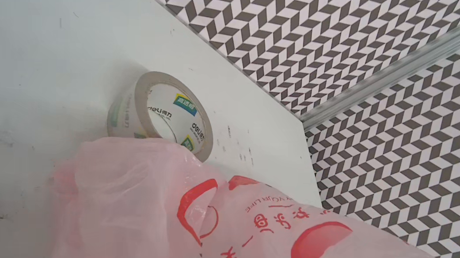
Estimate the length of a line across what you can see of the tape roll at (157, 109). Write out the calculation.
Actual size ≈ 10.7 cm
Opposite edges: (117, 99), (210, 124)
Size in the image = √((210 - 117)² + (124 - 99)²) = 96 px
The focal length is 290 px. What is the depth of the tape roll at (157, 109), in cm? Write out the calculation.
Depth = focal length · actual size / size in the image = 290 · 10.7 / 96 = 32.3 cm
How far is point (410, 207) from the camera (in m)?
0.626
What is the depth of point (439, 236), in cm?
58.5
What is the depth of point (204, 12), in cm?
50.5
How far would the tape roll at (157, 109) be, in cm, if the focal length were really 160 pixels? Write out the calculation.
Depth = focal length · actual size / size in the image = 160 · 10.7 / 96 = 17.8 cm
